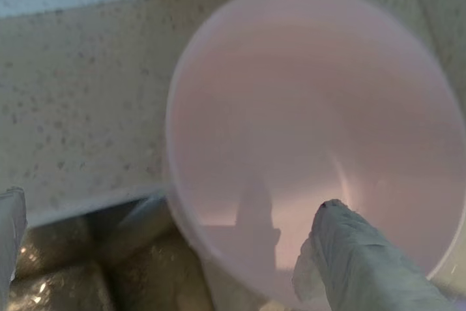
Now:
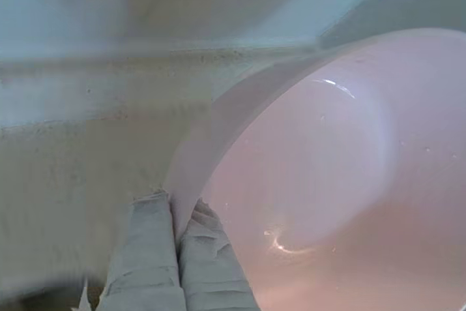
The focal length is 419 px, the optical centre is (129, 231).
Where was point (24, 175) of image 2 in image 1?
[86, 63]
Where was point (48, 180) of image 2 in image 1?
[115, 69]
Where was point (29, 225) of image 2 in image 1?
[92, 125]
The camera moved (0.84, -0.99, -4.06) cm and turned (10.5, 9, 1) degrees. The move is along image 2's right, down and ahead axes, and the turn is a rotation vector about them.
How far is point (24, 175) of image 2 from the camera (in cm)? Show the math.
Match in image 1: (86, 63)
Lens distortion: small
Without the rotation = (86, 63) rotated by (-10.5, -9, -1) degrees = (20, 145)
Shift in y = 145 - 175 = -30 px
Pixels from centre = 145 - 231 = -86 px
Depth = (focal length * move down - pixels from centre * move ahead) / shift = (419 * (-0.99) - (-86) * (-4.06)) / (-30) = (-414.81 - 349.16) / (-30) = -763.97 / (-30) = 25.5 cm
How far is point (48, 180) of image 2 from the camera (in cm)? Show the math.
Match in image 1: (115, 69)
Lens distortion: small
Without the rotation = (115, 69) rotated by (-10.5, -9, -1) degrees = (48, 151)
Shift in y = 151 - 180 = -29 px
Pixels from centre = 151 - 231 = -80 px
Depth = (focal length * move down - pixels from centre * move ahead) / shift = (419 * (-0.99) - (-80) * (-4.06)) / (-29) = (-414.81 - 324.8) / (-29) = -739.61 / (-29) = 25.5 cm
